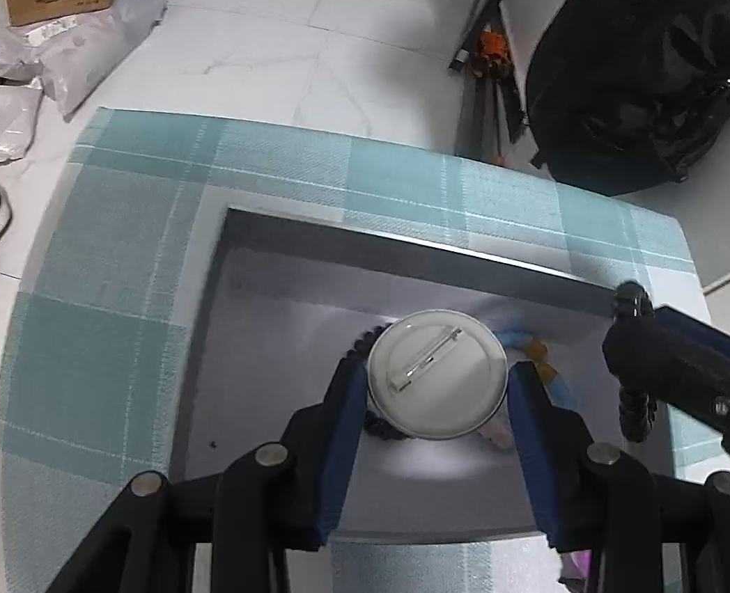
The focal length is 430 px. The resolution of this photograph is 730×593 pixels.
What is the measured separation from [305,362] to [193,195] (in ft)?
0.329

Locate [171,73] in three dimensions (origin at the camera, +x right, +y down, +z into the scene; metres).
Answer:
(-0.434, -0.458, 0.759)

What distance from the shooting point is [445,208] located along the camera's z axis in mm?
235

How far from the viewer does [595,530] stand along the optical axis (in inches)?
2.31

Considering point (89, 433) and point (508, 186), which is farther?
point (508, 186)

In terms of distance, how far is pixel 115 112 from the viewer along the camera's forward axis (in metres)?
0.204

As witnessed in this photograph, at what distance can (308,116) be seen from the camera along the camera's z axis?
0.797 m

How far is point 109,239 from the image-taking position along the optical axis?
0.177 m

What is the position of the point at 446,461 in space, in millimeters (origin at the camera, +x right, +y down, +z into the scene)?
(33, 71, 172)

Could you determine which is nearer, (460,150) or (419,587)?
(419,587)

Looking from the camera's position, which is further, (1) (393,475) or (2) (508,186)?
(2) (508,186)

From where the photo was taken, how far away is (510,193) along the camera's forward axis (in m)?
0.253

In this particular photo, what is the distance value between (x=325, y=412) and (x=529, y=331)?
0.437 ft

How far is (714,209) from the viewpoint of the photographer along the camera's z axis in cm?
36.1

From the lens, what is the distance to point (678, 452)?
0.659 ft

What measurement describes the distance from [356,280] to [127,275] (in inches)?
4.16

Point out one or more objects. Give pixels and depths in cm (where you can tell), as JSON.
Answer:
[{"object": "hair tie", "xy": [636, 413]}, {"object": "black bag", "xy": [680, 40], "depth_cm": 26.0}, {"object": "grey tray", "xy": [408, 249], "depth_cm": 14.9}, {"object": "round white pin badge", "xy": [437, 385], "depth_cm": 12.1}, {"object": "teal plaid tablecloth", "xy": [107, 325], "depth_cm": 16.3}]

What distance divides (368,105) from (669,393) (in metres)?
0.878
